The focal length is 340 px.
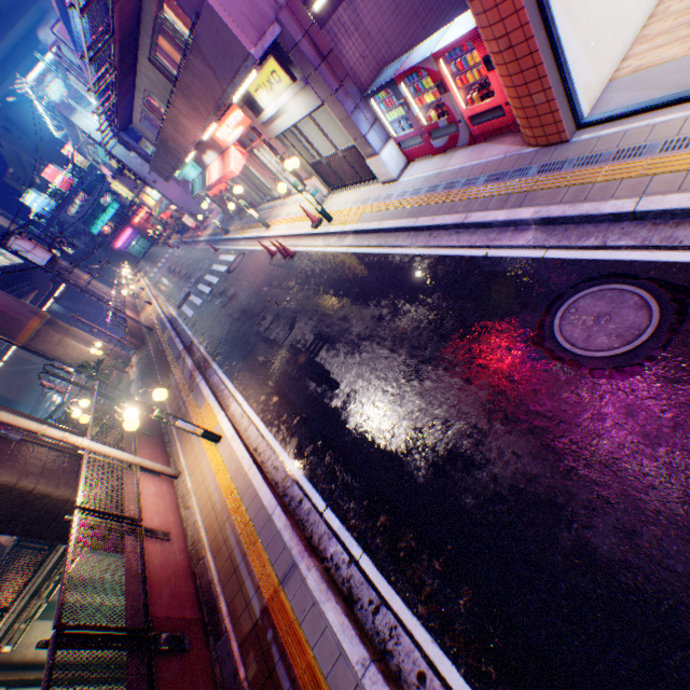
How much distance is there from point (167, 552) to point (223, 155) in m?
15.3

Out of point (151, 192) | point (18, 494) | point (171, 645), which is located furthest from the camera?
point (151, 192)

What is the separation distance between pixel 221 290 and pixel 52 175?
7483 centimetres

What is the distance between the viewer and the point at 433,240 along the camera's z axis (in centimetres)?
734

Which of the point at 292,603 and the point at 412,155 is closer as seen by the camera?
the point at 292,603

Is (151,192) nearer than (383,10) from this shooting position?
No

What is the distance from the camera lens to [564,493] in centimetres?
356

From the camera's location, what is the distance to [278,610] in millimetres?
4836

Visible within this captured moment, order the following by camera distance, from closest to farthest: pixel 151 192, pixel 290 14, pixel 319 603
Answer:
1. pixel 319 603
2. pixel 290 14
3. pixel 151 192

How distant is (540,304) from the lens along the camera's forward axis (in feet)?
16.0

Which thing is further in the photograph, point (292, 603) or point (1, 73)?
point (1, 73)

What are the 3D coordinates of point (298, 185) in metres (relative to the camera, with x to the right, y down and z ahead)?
(-1.42, -4.82, 10.46)

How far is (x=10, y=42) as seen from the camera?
39.4m

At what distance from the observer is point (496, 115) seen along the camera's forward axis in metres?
6.95

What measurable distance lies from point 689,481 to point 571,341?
1807 millimetres

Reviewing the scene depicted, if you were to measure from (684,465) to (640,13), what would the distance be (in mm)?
7914

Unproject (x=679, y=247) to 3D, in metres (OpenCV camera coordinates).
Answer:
(3.93, -1.15, 4.05)

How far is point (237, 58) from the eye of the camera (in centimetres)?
759

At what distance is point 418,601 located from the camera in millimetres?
3932

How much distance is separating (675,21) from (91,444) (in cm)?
1368

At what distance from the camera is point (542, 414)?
4094 mm

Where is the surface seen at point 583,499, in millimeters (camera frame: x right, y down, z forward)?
(2371, 1536, 3426)

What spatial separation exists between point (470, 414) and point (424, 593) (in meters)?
2.19
